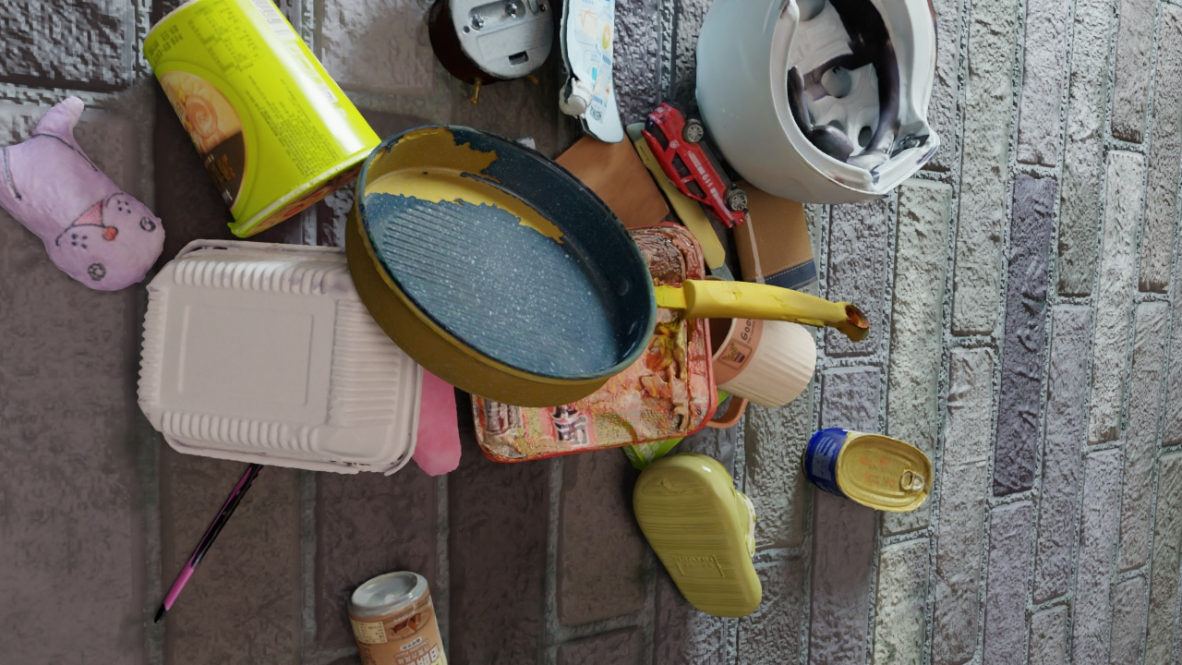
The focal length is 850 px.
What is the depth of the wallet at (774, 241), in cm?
78.5
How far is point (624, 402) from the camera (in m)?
0.605
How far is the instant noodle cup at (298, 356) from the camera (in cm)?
50.3
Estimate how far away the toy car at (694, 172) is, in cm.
70.4
